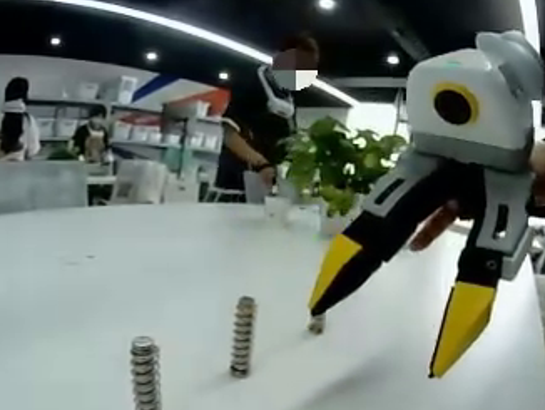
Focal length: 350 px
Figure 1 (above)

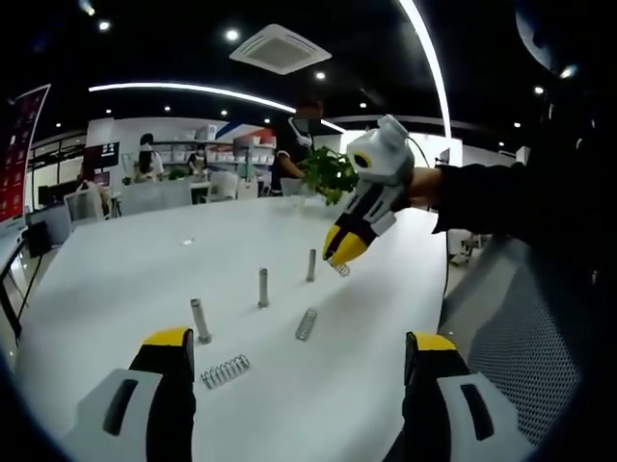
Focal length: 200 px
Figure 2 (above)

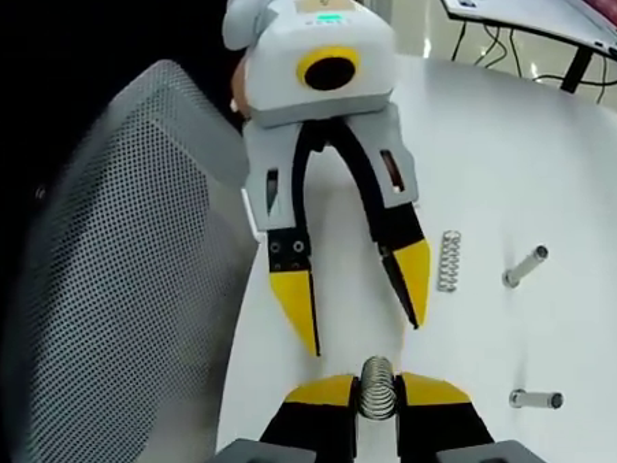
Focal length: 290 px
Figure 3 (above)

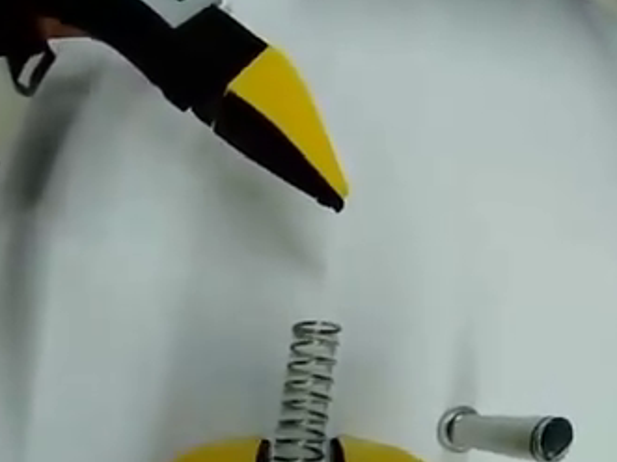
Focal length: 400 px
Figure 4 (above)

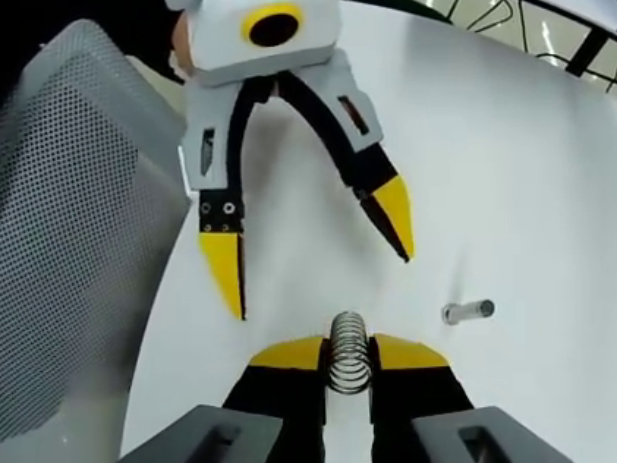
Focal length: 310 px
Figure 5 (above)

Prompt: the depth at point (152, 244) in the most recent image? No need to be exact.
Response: 272 mm

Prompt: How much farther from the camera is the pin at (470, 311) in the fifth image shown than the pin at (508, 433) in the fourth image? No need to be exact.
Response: 87 mm

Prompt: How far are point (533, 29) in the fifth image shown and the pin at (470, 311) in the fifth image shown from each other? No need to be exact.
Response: 2085 mm

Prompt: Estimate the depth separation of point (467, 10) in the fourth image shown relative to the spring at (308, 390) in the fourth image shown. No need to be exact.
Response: 100 mm

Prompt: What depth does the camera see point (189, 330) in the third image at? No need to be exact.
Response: 240 mm

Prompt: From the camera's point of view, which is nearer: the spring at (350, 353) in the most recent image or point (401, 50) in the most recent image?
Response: the spring at (350, 353) in the most recent image

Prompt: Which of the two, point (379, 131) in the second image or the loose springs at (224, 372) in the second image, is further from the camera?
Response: point (379, 131) in the second image

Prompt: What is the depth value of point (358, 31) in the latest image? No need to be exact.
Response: 315 mm

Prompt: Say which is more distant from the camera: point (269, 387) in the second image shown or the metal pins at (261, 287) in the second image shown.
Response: the metal pins at (261, 287) in the second image shown

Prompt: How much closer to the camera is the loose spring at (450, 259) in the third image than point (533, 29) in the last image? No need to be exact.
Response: 1004 mm

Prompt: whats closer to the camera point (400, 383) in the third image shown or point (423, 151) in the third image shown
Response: point (400, 383) in the third image shown

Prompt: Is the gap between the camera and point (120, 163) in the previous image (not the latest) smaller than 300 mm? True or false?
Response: true

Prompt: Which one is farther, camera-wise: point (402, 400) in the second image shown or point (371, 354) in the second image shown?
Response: point (371, 354) in the second image shown

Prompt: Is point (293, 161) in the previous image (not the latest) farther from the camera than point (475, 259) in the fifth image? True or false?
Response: false

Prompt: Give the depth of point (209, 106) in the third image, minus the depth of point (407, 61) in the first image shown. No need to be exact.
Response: -3920 mm

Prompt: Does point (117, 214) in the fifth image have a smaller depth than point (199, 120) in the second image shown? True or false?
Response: true

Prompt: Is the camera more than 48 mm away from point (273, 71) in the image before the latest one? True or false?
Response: true

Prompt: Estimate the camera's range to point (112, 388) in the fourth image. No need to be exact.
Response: 118 mm

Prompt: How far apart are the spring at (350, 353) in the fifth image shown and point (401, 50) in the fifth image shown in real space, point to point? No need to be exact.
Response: 330 mm

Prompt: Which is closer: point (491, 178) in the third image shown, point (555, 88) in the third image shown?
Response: point (491, 178) in the third image shown

